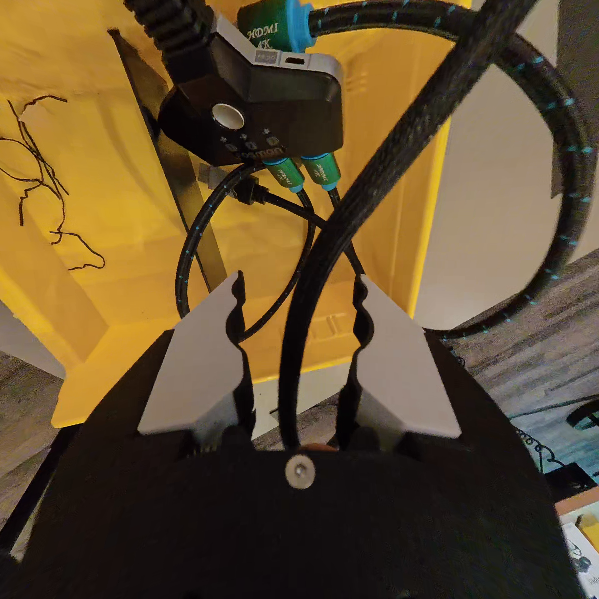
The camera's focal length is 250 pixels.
Q1. the yellow bin at pixel (97, 181) further than 5 inches from cam
Format: JSON
A1. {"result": true}

Q2. I want to know how far the yellow bin at pixel (97, 181) is from the black HDMI switch at pixel (259, 107). Measure in inches. Format: JSON
A2. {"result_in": 6.5}

Q3. Q: distance between the point at (581, 434) and the point at (10, 307), in inches? Format: JSON
A3. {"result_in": 175.5}

Q4. Which sits further from the lens, the point at (58, 80) or the black HDMI switch at pixel (259, 107)? Format: JSON
A4. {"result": "point at (58, 80)"}

Q5. In this image, is the point at (10, 307) over 15 inches away from the camera? Format: JSON
A5. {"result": false}

